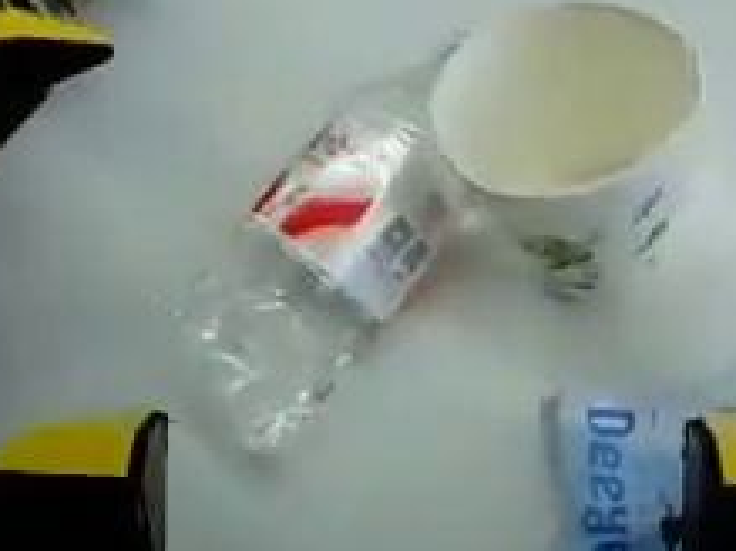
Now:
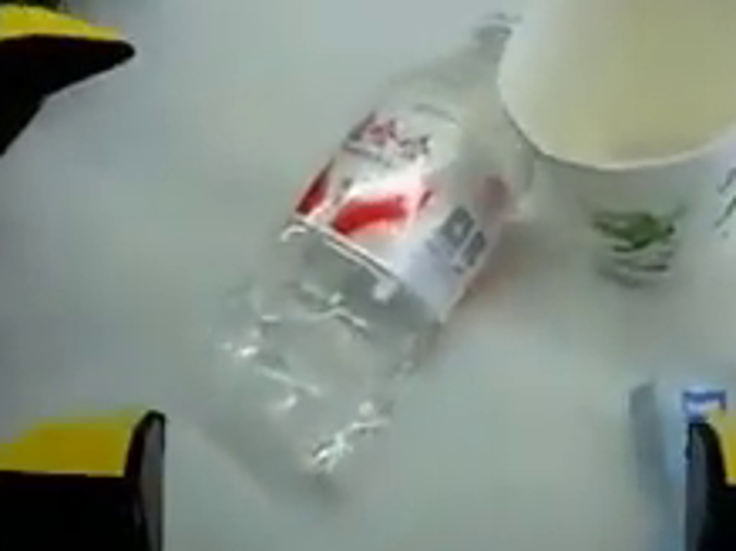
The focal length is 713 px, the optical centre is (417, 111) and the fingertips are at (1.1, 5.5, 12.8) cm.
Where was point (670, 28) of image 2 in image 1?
[597, 61]
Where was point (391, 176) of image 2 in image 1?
[343, 183]
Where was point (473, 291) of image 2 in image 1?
[414, 295]
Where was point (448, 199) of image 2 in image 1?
[390, 209]
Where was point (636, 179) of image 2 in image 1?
[547, 206]
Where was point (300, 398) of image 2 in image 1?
[246, 381]
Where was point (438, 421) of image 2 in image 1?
[378, 412]
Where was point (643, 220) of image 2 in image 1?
[557, 244]
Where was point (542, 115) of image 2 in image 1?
[472, 139]
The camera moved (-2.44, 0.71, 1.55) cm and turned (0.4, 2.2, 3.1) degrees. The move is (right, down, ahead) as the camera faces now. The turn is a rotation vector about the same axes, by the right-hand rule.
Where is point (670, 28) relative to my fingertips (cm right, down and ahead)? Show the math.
In image 1: (597, 61)
Lens distortion: small
With the camera's turn undone = (597, 61) rotated by (-0.4, -2.2, -3.1) degrees = (565, 58)
Shift in x = 565 − 670 = -105 px
Pixels from centre = 565 − 417 = 148 px
Depth = (focal length × move right − pixels from centre × move ahead) ÷ shift = (713 × (-2.44) − 148 × 1.55) ÷ (-105) = (-1739.72 − 229.4) ÷ (-105) = -1969.12 ÷ (-105) = 18.8 cm
Right of the camera ≈ 7.0 cm
Down from the camera ≈ -2.3 cm
From the fingertips = (right, down, depth) − fingertips = (7.0, -2.3, 18.8) − (1.1, 5.5, 12.8) = (5.9, -7.8, 6.0) cm
Between the fingers? no
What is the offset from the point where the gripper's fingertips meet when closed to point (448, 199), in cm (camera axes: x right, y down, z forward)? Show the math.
In image 1: (390, 209)
Lens distortion: small
With the camera's turn undone = (390, 209) rotated by (-0.4, -2.2, -3.1) degrees = (368, 216)
Shift in x = 368 − 448 = -80 px
Pixels from centre = 368 − 417 = -49 px
Depth = (focal length × move right − pixels from centre × move ahead) ÷ shift = (713 × (-2.44) − (-49) × 1.55) ÷ (-80) = (-1739.72 − (-75.95)) ÷ (-80) = -1663.77 ÷ (-80) = 20.8 cm
Right of the camera = (x − centre x) × depth ÷ focal length = (448 − 417) × 20.8 ÷ 713 = 0.9 cm
Down from the camera = (y − centre y) × depth ÷ focal length = (199 − 111) × 20.8 ÷ 713 = 2.6 cm
From the fingertips = (right, down, depth) − fingertips = (0.9, 2.6, 20.8) − (1.1, 5.5, 12.8) = (-0.2, -2.9, 8.0) cm
Between the fingers? no
